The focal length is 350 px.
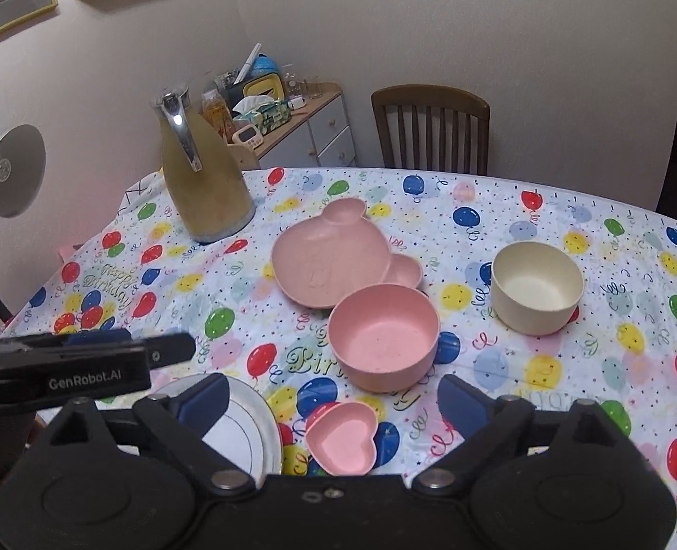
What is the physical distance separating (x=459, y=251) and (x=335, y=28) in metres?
1.048

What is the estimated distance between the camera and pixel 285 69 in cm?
114.2

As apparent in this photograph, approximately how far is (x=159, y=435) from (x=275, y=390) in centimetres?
32.0

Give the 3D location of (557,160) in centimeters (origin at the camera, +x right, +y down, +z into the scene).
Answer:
(79.8, -43.2, 105.5)

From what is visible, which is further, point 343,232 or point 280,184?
point 280,184

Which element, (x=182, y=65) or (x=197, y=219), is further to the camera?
(x=182, y=65)

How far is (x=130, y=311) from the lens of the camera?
51.1cm

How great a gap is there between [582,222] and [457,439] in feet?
1.347

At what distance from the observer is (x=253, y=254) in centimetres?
55.2

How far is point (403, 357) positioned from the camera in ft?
1.206

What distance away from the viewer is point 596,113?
869 mm

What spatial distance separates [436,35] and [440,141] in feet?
1.300

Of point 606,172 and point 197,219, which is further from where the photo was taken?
point 606,172

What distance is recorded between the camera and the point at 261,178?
0.742 metres

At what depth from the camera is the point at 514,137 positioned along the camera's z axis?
42.63 inches

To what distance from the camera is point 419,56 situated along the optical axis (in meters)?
1.021

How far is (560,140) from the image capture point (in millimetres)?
1003

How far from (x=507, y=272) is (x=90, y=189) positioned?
950 millimetres

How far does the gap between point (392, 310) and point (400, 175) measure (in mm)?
328

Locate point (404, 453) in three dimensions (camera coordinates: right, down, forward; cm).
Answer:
(6.2, 16.4, 29.2)

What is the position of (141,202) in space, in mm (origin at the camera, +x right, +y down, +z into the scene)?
(-448, -172, 703)

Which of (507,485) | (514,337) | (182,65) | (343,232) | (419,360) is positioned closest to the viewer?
(507,485)

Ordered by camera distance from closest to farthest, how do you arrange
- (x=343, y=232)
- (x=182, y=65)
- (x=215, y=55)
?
1. (x=343, y=232)
2. (x=182, y=65)
3. (x=215, y=55)
